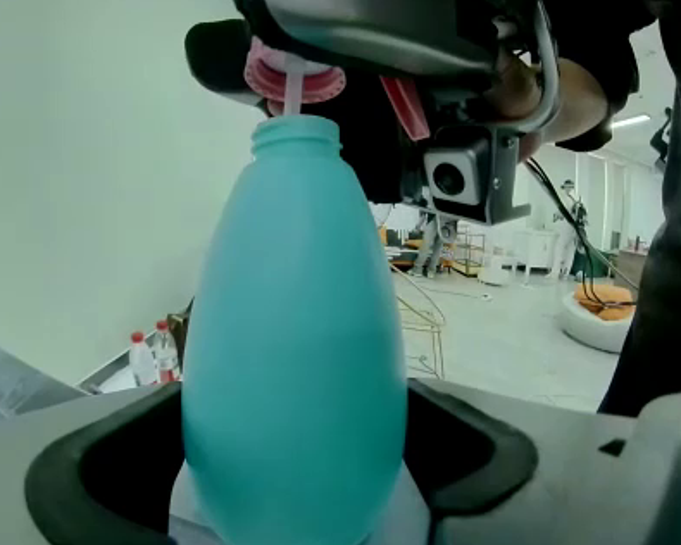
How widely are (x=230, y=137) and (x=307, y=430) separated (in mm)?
1562

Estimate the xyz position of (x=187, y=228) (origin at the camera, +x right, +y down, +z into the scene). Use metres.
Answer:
(-0.618, -0.176, 0.927)

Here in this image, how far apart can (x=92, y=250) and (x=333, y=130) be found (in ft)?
2.375

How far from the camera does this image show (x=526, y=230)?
12.552ft

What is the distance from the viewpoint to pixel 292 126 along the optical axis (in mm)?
84

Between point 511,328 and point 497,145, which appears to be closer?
point 497,145

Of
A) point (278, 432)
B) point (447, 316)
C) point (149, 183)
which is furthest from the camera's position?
point (447, 316)

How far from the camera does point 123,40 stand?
41.2 centimetres

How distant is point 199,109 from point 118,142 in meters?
0.529

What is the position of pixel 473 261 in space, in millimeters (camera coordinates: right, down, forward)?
(2232, -166, 4260)

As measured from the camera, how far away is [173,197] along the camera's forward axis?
81.2cm

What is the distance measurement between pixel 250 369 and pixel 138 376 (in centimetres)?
70.4

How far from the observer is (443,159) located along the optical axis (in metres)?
0.130

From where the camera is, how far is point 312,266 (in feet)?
0.248

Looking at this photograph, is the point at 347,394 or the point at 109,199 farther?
the point at 109,199

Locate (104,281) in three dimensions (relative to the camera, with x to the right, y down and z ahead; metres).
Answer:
(-0.621, 0.036, 0.522)

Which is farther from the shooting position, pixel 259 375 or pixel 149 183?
pixel 149 183

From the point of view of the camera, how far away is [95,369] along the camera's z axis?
0.496 metres

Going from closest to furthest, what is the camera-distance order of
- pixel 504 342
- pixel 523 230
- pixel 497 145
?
pixel 497 145, pixel 504 342, pixel 523 230

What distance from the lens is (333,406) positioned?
70mm

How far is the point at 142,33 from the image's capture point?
470 mm

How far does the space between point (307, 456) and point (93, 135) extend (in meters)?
0.793

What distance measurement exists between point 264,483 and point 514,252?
15.860ft
